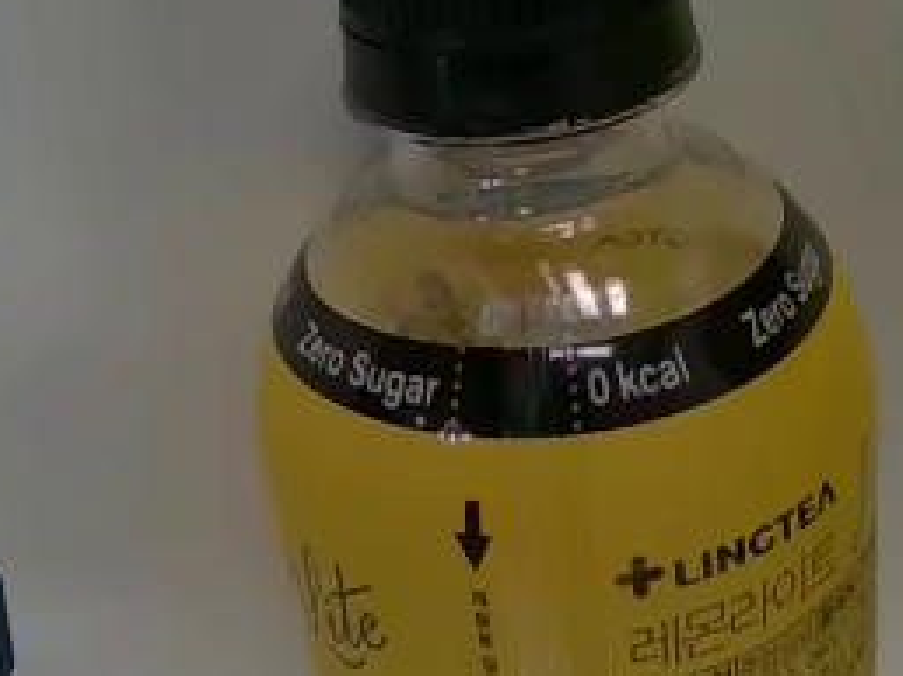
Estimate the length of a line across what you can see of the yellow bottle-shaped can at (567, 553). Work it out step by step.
True span ≈ 5.8 cm
Opposite edges: (285, 553), (876, 553)
Span in the image = 876 − 285 = 591 px
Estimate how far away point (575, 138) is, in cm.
11.7
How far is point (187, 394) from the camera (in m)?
0.17
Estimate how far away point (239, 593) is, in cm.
18.3
